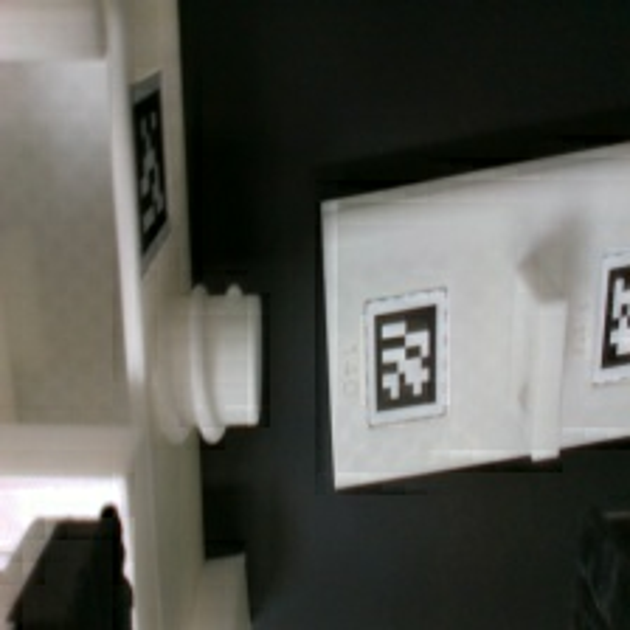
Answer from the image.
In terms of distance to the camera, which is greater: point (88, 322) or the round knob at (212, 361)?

Point (88, 322).

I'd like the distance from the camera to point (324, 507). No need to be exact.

Approx. 0.17m.

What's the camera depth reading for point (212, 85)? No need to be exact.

Approx. 0.14m.

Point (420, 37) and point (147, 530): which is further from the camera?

Point (420, 37).

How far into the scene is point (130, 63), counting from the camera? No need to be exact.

Approx. 0.10m.

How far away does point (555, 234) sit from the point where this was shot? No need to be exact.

Approx. 0.14m.

